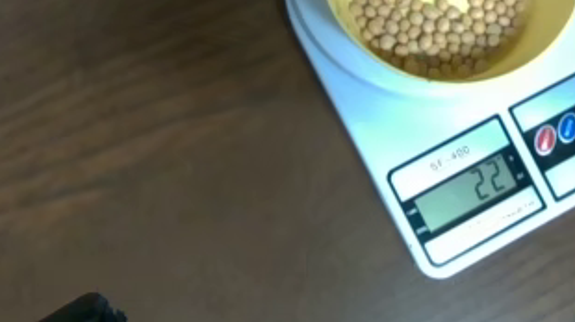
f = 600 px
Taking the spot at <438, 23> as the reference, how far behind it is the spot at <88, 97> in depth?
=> 6.2 centimeters.
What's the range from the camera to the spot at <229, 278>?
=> 32.9 centimeters.
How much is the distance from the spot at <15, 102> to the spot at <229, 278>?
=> 15.3 centimeters.
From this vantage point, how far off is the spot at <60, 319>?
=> 8.7 centimeters.
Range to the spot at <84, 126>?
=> 34.7 centimeters.
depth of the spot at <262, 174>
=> 33.4 centimeters.
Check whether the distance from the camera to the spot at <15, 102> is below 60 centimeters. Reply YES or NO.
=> YES.
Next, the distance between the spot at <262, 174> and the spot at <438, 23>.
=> 12.4 centimeters.
